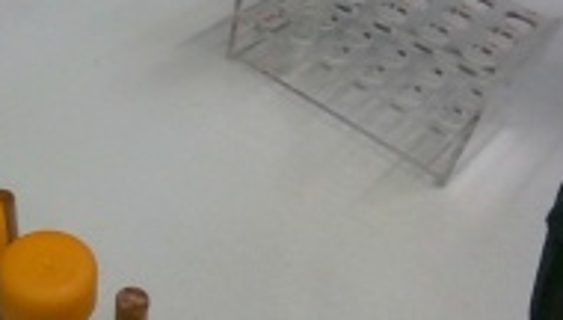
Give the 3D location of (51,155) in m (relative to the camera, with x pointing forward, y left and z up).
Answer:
(0.320, 0.119, 0.003)

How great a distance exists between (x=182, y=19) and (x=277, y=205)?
17.3 centimetres

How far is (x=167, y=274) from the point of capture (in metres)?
0.283

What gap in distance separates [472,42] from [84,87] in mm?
209

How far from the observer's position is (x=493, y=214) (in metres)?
0.354

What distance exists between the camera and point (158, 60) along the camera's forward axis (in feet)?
1.303

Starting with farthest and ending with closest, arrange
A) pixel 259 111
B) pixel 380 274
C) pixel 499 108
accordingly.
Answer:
pixel 499 108 > pixel 259 111 > pixel 380 274

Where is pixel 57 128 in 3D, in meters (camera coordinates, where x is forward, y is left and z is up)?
(0.336, 0.122, 0.017)

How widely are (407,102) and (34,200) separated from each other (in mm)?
197

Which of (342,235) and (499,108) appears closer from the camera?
(342,235)

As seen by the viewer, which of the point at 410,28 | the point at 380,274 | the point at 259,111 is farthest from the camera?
the point at 259,111

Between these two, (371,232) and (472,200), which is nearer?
(371,232)

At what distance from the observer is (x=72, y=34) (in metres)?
0.402

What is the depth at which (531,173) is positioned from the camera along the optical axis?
385mm

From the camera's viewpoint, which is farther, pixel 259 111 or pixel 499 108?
pixel 499 108

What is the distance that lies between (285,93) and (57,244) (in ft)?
0.905

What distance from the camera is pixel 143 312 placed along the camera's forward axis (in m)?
0.186

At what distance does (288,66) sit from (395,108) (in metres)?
0.072

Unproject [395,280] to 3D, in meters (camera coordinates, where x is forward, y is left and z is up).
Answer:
(0.309, -0.050, -0.055)

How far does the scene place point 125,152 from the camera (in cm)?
33.3

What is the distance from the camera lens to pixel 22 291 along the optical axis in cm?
12.2

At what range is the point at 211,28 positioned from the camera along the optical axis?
434 mm

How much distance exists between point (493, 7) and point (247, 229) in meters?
0.181
